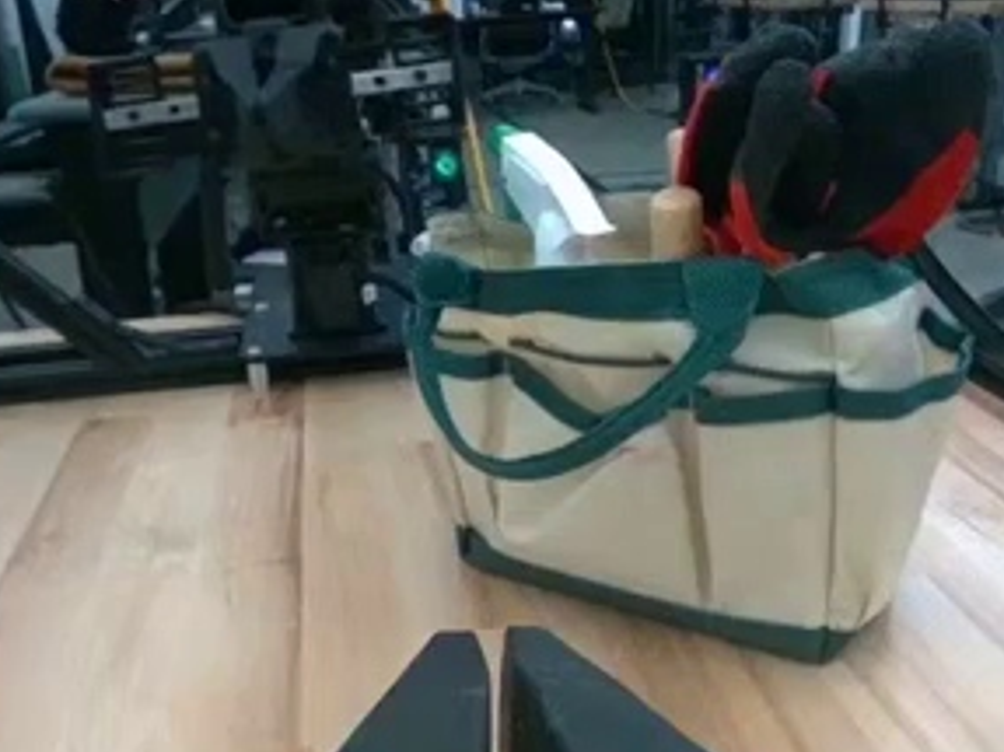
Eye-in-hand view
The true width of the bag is 17.2cm.
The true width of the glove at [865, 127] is 7.1cm.
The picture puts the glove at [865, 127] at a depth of 33.9cm.
